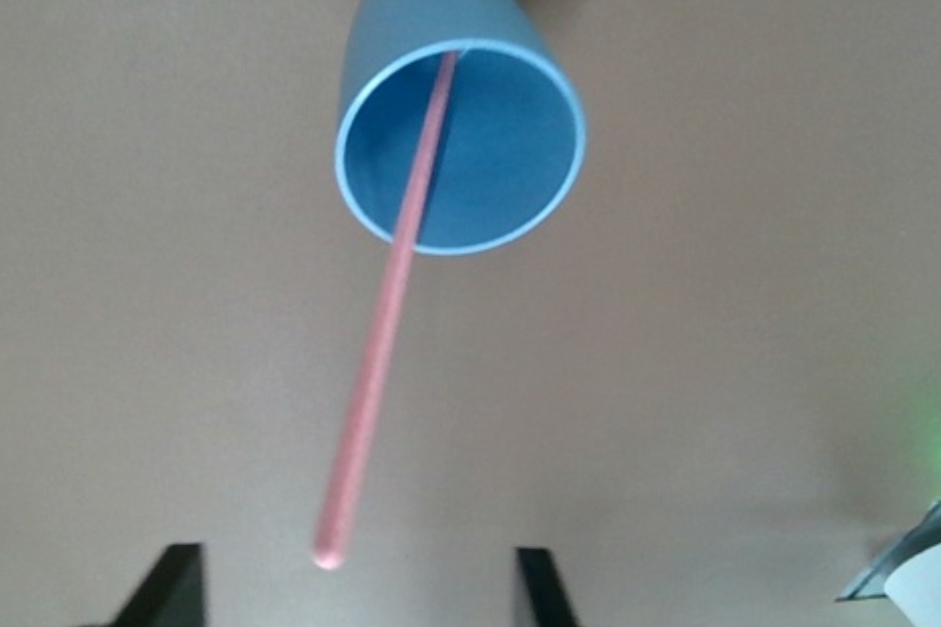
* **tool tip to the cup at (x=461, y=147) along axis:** 0.137 m
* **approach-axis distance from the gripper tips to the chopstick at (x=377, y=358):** 0.051 m
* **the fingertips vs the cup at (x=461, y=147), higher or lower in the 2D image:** lower
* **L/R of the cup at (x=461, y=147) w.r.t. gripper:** right
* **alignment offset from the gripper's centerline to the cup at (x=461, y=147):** 0.029 m right, 0.101 m up
